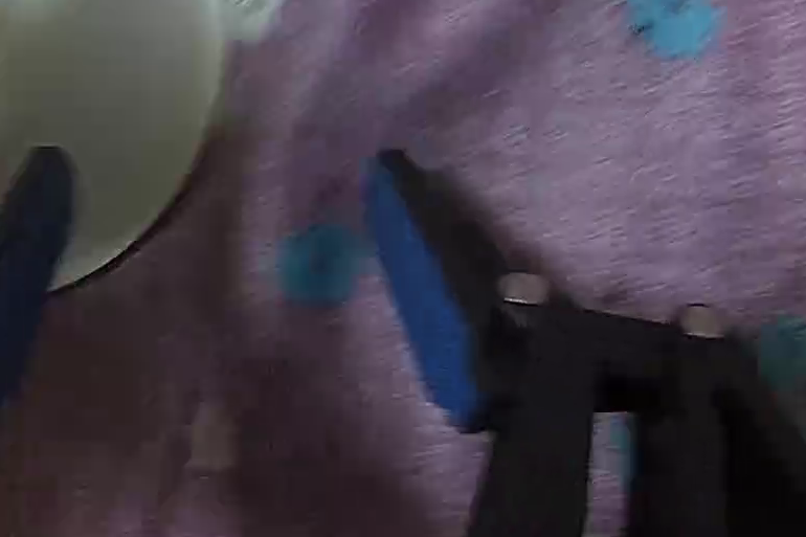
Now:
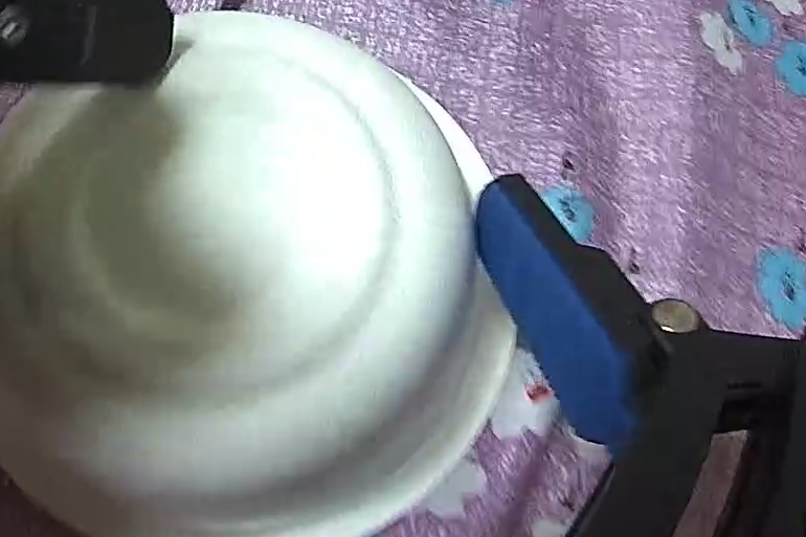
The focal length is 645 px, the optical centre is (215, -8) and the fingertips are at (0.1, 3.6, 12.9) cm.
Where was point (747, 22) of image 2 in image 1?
out of view
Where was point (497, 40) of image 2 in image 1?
[701, 122]
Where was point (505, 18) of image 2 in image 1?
[704, 83]
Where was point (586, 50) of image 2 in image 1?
[804, 88]
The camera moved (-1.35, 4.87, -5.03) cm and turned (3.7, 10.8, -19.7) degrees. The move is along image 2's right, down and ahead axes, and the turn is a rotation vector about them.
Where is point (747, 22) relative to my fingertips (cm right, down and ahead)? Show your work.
Match in image 1: out of view, so can't triangulate
Estimated depth ≈ 15.0 cm
Right of the camera ≈ 16.7 cm
Down from the camera ≈ 0.9 cm
Offset = (right, down, depth) - fingertips = (16.7, 0.9, 15.0) - (0.1, 3.6, 12.9) = (16.6, -2.7, 2.1) cm
Between the fingers? no
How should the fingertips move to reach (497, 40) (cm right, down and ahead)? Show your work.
Match in image 1: (701, 122)
Lens distortion: too large to triangulate
Estimated depth ≈ 16.2 cm
Right of the camera ≈ 7.6 cm
Down from the camera ≈ 1.3 cm
Offset = (right, down, depth) - fingertips = (7.6, 1.3, 16.2) - (0.1, 3.6, 12.9) = (7.5, -2.3, 3.3) cm
Between the fingers? no
